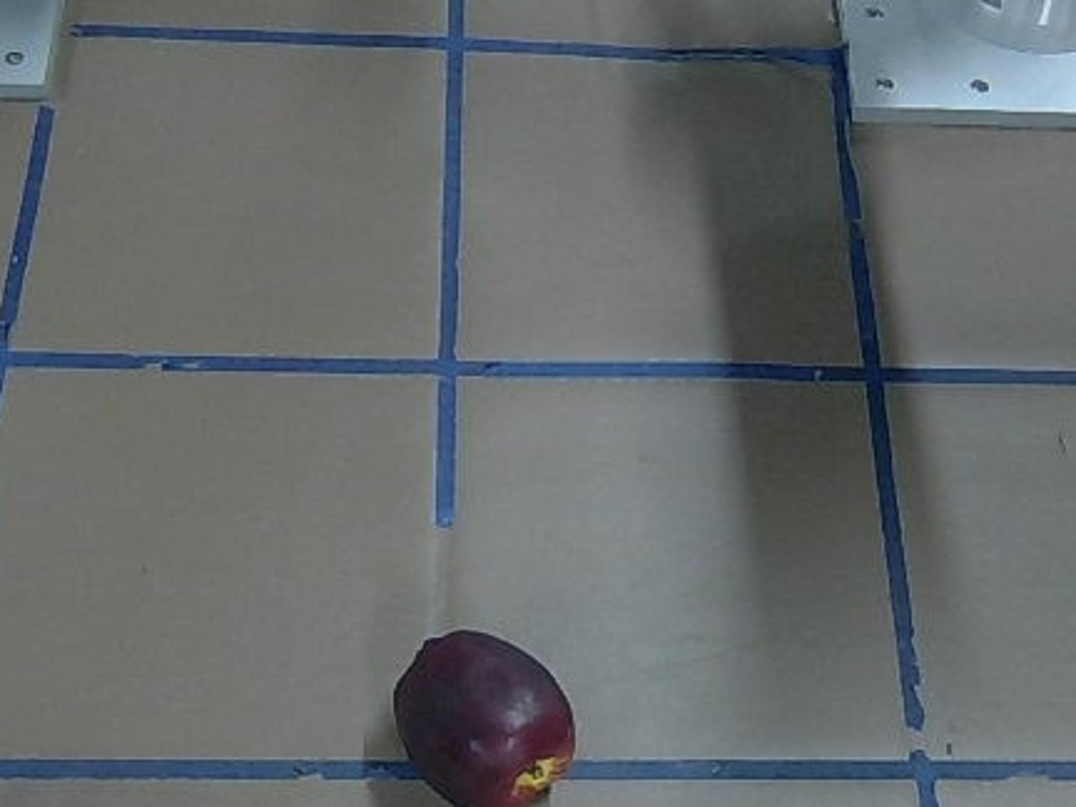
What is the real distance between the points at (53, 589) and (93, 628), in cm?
3.3
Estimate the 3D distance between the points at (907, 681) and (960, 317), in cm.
23.3
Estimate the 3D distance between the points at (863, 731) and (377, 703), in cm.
24.4
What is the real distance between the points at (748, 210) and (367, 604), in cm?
34.0
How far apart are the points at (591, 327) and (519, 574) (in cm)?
16.5
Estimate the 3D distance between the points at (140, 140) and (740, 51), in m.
0.375
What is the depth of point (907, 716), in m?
0.877
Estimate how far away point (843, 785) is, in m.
0.861
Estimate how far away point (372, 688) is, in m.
0.869
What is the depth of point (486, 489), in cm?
93.3
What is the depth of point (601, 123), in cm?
106.3
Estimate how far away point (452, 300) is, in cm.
99.3
